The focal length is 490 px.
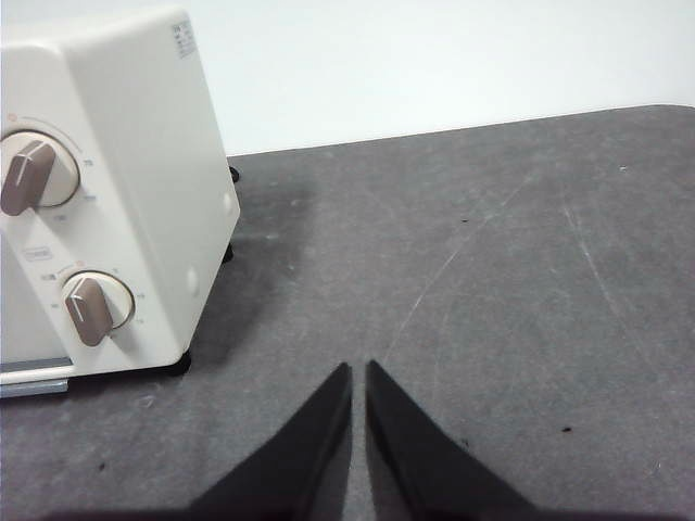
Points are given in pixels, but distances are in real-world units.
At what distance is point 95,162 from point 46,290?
0.272 feet

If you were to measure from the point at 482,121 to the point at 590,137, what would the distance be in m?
0.150

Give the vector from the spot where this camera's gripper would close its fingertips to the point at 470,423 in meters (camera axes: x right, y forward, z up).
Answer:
(0.061, 0.141, -0.059)

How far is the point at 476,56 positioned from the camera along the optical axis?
2.173 feet

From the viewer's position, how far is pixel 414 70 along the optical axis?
0.667 metres

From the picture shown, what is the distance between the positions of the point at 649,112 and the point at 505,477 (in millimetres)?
643

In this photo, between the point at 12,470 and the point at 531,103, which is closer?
the point at 12,470

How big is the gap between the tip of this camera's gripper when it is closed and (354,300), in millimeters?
252

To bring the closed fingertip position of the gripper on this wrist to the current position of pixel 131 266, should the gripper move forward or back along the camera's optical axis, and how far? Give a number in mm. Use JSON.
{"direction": "forward", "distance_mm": 131}

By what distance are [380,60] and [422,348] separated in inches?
18.49

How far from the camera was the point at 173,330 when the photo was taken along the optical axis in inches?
11.01

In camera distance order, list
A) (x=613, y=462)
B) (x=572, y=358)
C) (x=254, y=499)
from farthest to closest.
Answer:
(x=572, y=358), (x=613, y=462), (x=254, y=499)

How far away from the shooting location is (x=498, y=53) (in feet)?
2.170

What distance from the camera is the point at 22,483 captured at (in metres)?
0.261

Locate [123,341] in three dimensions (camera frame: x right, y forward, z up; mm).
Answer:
(-132, 279, -47)

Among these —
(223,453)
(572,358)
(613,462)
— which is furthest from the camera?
(572,358)

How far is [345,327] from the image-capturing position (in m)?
0.347

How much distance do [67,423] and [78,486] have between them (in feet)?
0.173

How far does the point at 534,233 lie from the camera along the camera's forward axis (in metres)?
0.431

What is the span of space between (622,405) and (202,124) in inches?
13.72

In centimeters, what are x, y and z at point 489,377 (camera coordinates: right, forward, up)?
(7.9, 29.2, -7.1)

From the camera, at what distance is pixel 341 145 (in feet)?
2.327

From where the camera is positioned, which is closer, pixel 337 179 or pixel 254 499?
pixel 254 499

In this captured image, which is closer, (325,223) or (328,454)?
(328,454)

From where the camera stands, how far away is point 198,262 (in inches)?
13.12

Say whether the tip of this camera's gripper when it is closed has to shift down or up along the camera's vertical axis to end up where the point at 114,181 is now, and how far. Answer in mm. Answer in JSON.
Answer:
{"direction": "up", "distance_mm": 66}

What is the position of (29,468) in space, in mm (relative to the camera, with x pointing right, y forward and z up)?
(-180, 269, -116)
